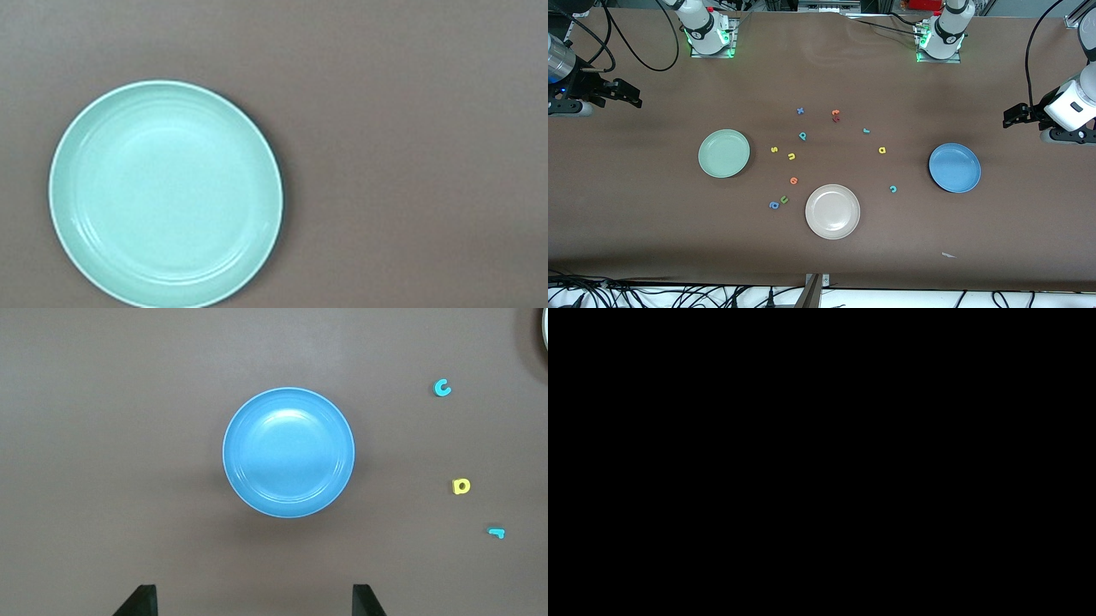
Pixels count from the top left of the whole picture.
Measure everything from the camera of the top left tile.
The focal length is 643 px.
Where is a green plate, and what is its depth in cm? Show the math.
Location: (164, 194)
Endpoints: (49, 195), (283, 195)
Apparent size = 283 - 49 = 234 px
Real size: about 20.1 cm
Distance = focal length * real size / apparent size = 643 * 20.1 / 234 = 55.2 cm
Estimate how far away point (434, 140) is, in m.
0.56
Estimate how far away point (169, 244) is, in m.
0.57
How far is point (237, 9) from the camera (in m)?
0.54
